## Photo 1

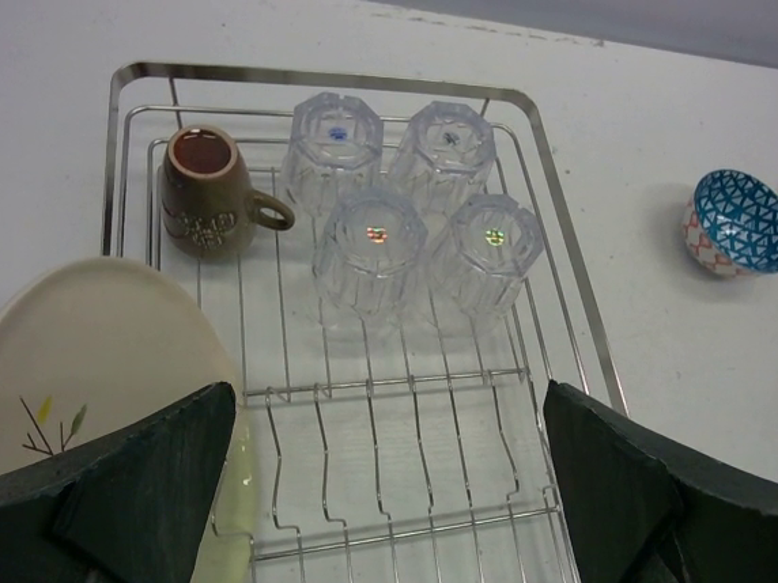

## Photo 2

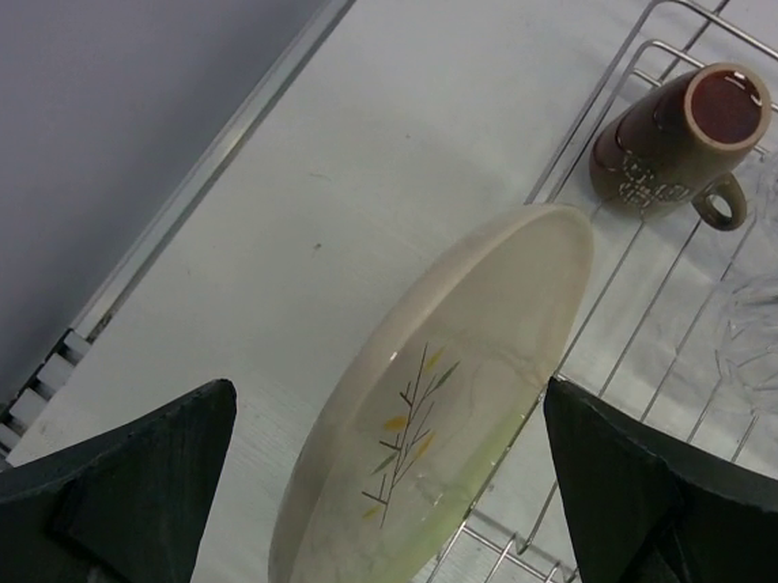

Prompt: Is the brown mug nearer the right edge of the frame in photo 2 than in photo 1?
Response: yes

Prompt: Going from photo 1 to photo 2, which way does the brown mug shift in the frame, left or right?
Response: right

